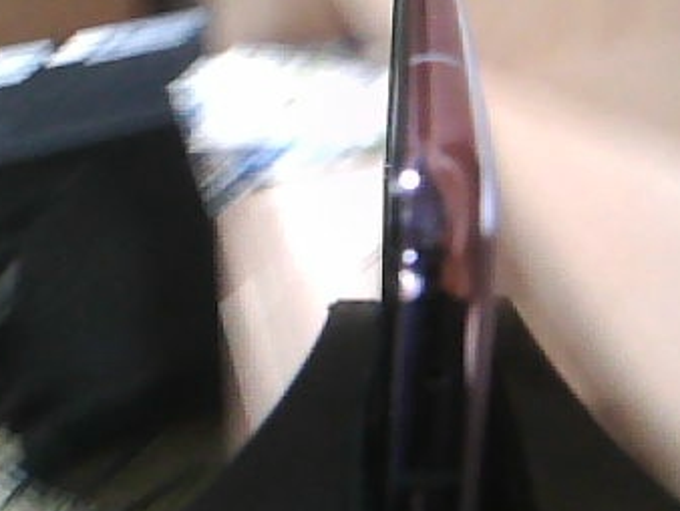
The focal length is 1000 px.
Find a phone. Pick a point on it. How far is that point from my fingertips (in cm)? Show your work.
Where the fingertips would meet: pixel (430, 382), depth ≈ 12.0 cm
Phone: pixel (441, 188), depth ≈ 9.0 cm
Forward = object depth - fingertip depth = 9.0 - 12.0 = -3.0 cm
Right of the fingertips ≈ 0.1 cm
Down from the fingertips ≈ -2.5 cm
Straight-line distance = sqrt(forward^2 + right^2 + down^2) = sqrt((-3.0)^2 + 0.1^2 + (-2.5)^2) = 3.9 cm
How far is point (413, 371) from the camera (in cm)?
8.9
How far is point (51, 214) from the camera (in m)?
1.263
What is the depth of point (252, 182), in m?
0.856
